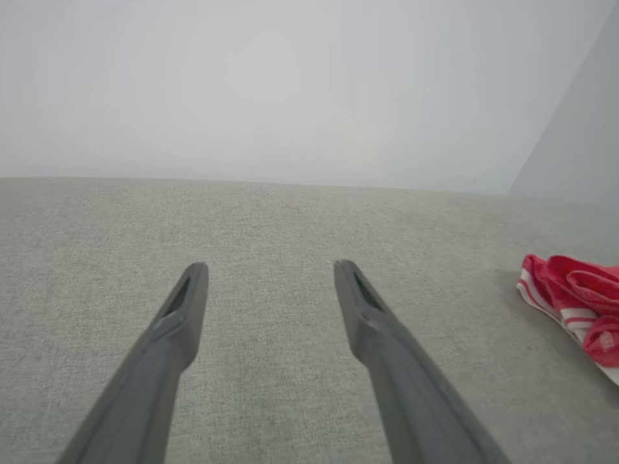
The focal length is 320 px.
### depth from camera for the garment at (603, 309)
9.1 inches

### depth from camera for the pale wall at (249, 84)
18.3 inches

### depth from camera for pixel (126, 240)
9.9 inches

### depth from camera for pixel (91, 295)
7.9 inches

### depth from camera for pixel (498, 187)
29.6 inches

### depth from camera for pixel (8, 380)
5.9 inches

